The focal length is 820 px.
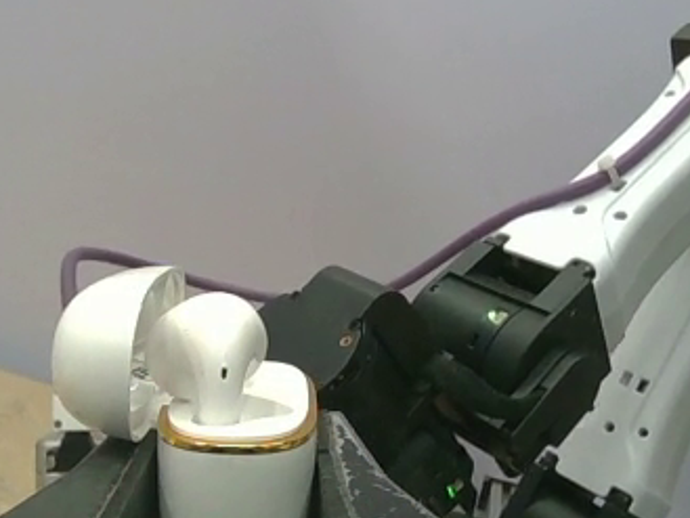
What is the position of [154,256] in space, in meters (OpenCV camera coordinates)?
(-0.198, -0.002, 0.834)

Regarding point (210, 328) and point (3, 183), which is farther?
point (3, 183)

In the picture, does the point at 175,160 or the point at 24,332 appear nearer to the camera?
the point at 175,160

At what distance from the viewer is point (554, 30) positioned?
27.97 inches

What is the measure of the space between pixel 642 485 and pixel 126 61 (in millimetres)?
607

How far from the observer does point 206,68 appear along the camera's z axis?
0.786 m

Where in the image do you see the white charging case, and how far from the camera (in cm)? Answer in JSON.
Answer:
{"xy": [231, 506], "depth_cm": 10.5}

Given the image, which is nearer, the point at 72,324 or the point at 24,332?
the point at 72,324

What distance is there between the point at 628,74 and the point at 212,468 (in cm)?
67.6

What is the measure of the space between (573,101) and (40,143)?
1.730 ft

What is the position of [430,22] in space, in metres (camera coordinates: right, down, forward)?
(0.074, -0.206, 0.732)

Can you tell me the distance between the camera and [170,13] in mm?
784

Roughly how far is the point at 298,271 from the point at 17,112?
1.126 ft

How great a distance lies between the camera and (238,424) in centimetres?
10.8

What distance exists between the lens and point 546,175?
73.2 cm

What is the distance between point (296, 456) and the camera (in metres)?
0.108

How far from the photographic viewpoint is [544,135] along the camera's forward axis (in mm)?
729

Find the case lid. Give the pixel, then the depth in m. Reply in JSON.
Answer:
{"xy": [114, 344], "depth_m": 0.104}

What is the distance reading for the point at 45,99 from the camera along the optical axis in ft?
2.726
